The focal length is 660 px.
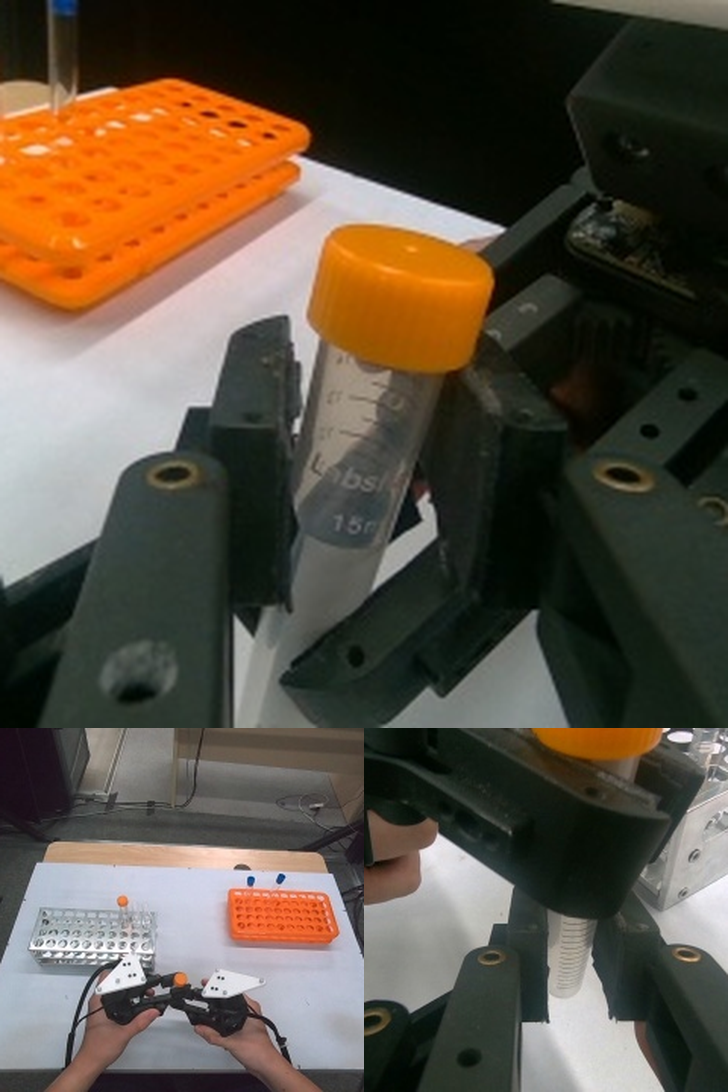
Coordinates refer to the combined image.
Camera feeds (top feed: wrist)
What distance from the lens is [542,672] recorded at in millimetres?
219

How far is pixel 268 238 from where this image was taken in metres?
0.417

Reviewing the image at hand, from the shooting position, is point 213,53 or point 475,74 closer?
point 475,74

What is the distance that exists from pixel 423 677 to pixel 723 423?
64 millimetres

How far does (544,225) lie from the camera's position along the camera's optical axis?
15.2 cm

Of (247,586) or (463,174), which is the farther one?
(463,174)

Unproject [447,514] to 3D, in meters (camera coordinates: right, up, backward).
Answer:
(0.011, -0.020, -0.090)

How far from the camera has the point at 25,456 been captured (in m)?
0.234

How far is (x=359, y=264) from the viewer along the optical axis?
2.97 inches

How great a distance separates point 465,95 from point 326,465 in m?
1.009

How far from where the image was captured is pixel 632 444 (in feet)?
0.365

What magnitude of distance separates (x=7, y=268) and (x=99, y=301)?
0.046 metres

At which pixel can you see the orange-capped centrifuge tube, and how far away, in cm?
[371,440], 8.4 cm

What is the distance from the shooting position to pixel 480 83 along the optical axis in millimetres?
975

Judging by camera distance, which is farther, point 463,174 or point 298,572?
point 463,174

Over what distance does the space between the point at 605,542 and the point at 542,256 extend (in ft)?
0.330

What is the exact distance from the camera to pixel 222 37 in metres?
1.161

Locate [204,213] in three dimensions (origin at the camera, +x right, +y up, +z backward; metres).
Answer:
(-0.094, 0.089, -0.381)
